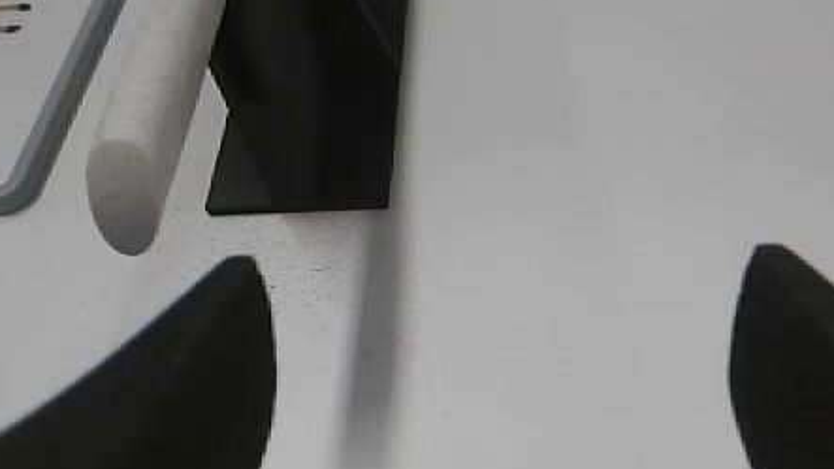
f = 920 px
**Question:** tcp to the black stand at (309,44) along the approach axis, how far
**Answer:** 269mm.

**Question:** need to line the fingers up with the black stand at (309,44), which way, left or right?
**Answer:** Left.

